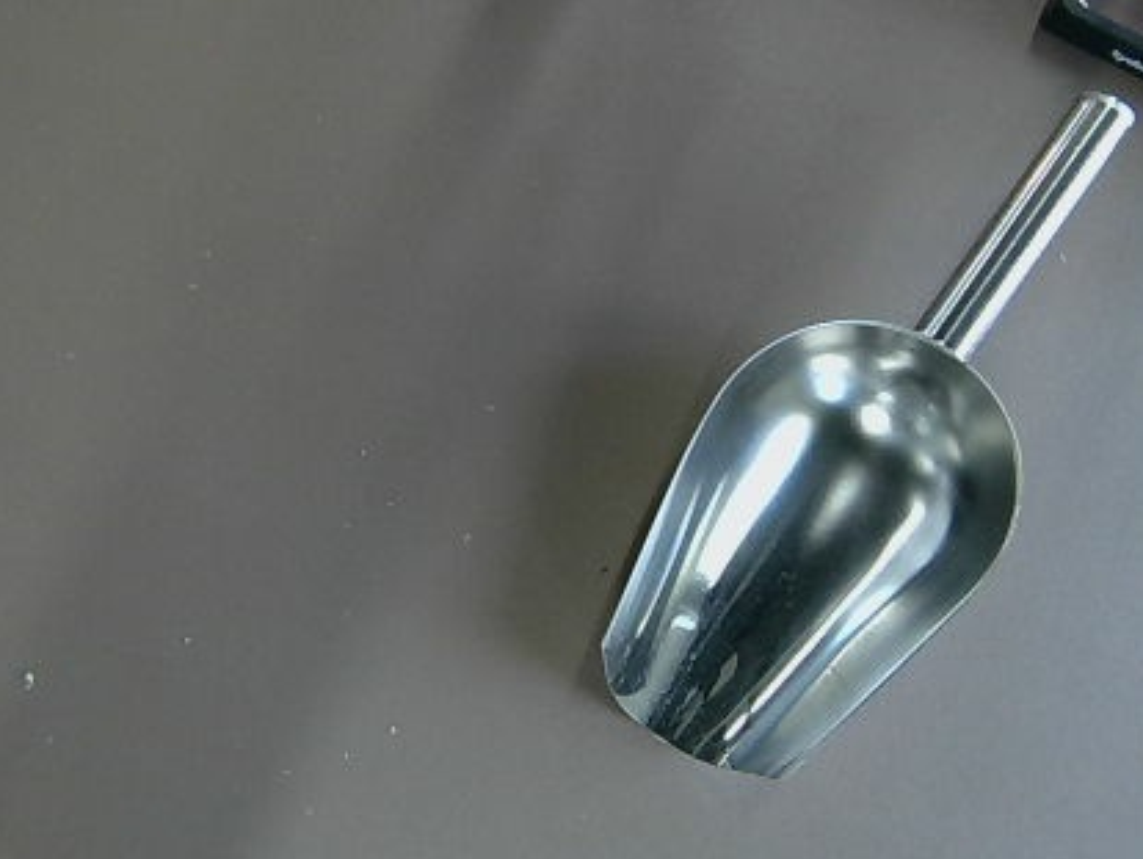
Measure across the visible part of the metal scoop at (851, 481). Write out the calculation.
True span ~ 23.9 cm
Edge pixels: (666, 737), (1125, 105)
Span in pixels = sqrt((1125 - 666)**2 + (737 - 105)**2) = 781 px
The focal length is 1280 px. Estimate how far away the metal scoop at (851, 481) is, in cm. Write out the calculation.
Distance = focal length * true span / span in pixels = 1280 * 23.9 / 781 = 39.2 cm
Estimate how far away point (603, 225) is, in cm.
43.1
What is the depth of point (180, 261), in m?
0.419
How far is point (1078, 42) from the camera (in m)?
0.451
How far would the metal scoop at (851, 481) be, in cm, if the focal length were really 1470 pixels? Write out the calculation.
Distance = focal length * true span / span in pixels = 1470 * 23.9 / 781 = 45.0 cm
